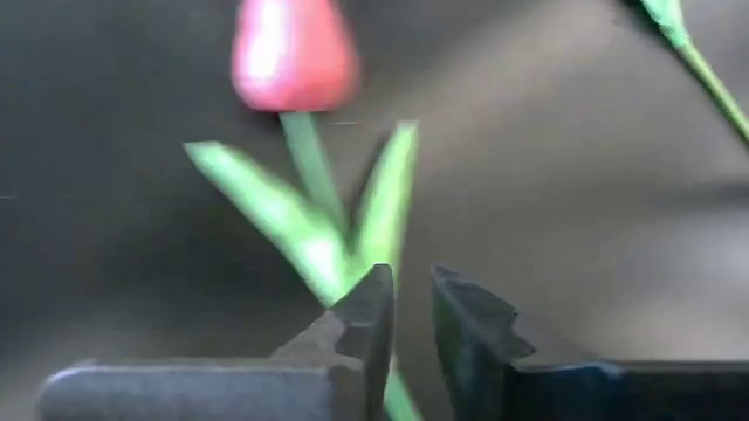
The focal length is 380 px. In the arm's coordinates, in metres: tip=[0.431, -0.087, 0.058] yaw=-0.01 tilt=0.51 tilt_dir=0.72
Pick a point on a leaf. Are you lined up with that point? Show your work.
Leaf: at (297, 228)
Spot straight below the gripper: (351, 256)
Gap right in the image ≈ -0.023 m
Gap up in the image ≈ 0.013 m
Image right, in the arm's axes = (cos(yaw), sin(yaw)) = (cos(-0.01), sin(-0.01)) = (1.000, -0.010)
Image up, in the arm's axes = (-sin(yaw), cos(yaw)) = (0.010, 1.000)
Move = gap right × image right + gap up × image up = -0.023 × (1.000, -0.010) + 0.013 × (0.010, 1.000) = (-0.023, 0.013) m
Target = tip + move = (0.431, -0.087) + (-0.023, 0.013) = (0.408, -0.074) m
Length of the move = √((-0.023)² + 0.013²) = 0.026 m
Lined up (within 0.02 m)? 0.026 ≥ 0.02, so no
